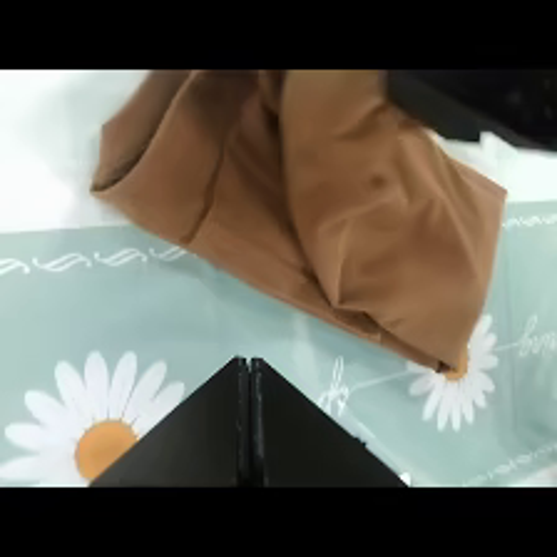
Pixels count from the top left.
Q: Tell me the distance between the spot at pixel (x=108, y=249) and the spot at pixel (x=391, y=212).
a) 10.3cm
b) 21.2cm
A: b) 21.2cm
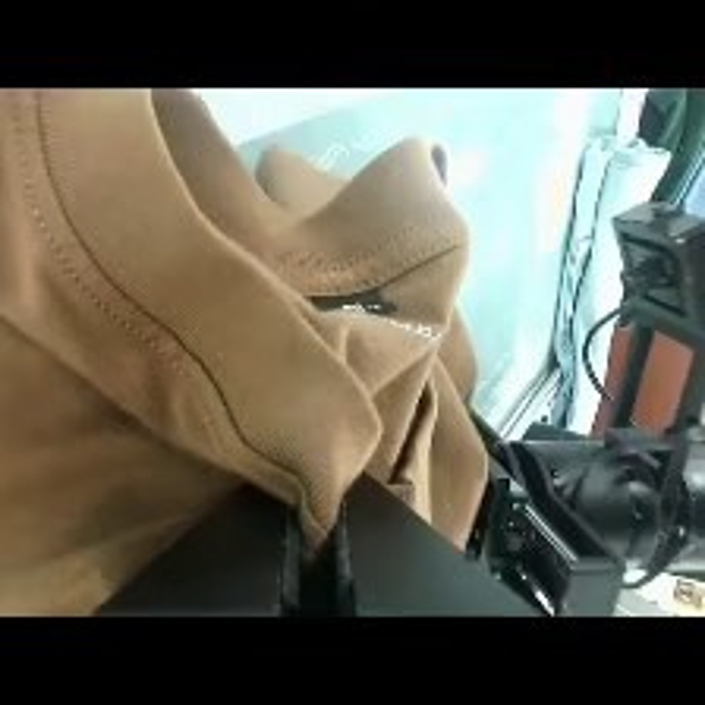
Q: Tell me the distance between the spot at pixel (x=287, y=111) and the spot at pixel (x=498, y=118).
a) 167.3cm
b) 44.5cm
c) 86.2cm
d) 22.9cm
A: d) 22.9cm
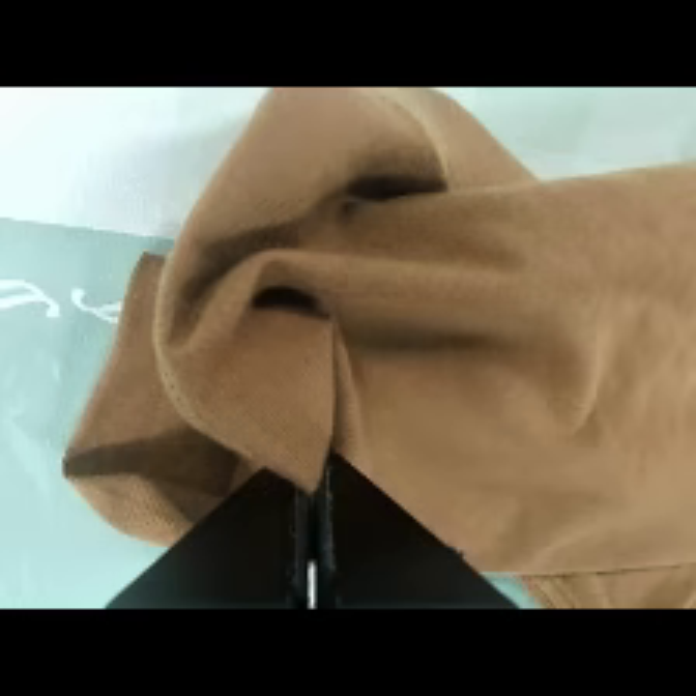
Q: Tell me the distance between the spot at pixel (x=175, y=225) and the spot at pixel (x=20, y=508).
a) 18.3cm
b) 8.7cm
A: b) 8.7cm
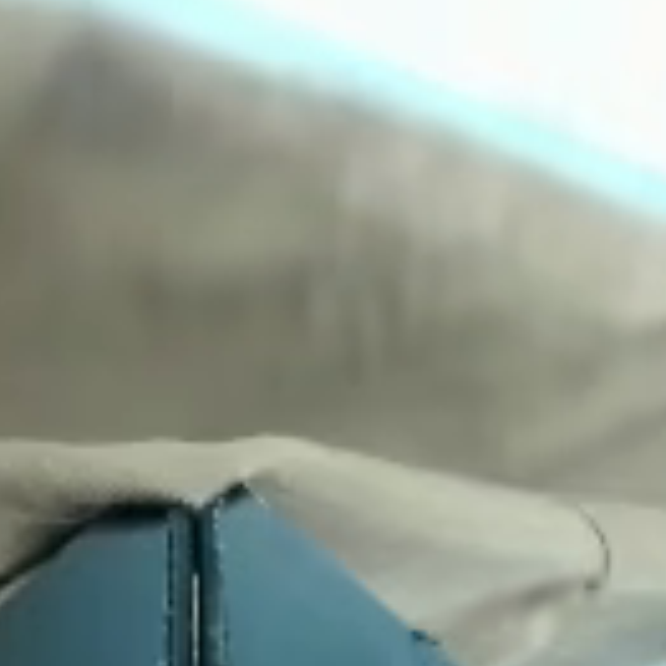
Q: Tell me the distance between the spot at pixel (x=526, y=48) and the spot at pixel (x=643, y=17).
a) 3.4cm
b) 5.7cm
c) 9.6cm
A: b) 5.7cm
